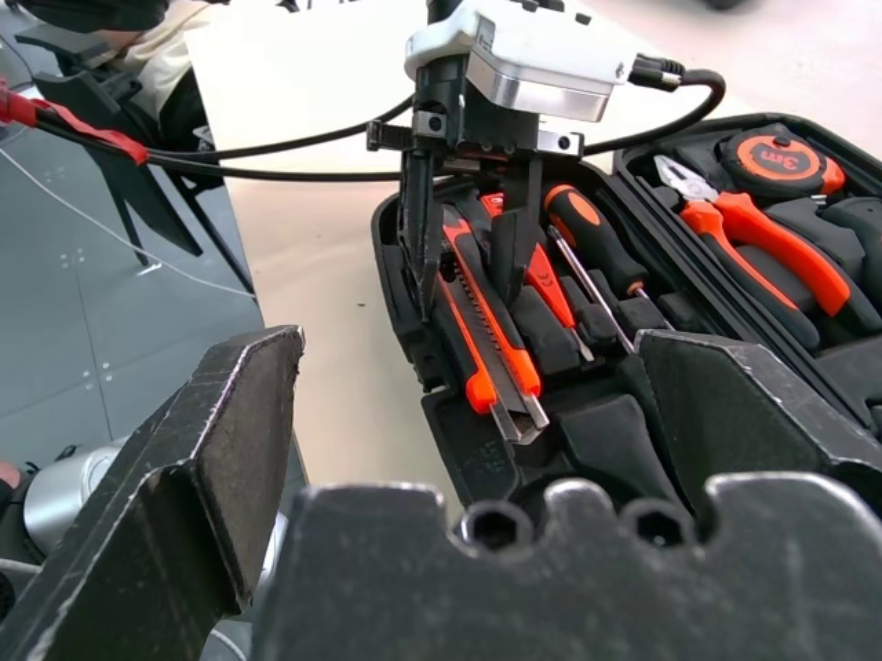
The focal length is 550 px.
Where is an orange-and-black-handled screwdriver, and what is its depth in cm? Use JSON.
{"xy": [586, 227], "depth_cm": 28.7}
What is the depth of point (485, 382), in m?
0.217
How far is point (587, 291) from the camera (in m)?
0.265
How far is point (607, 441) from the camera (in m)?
0.209
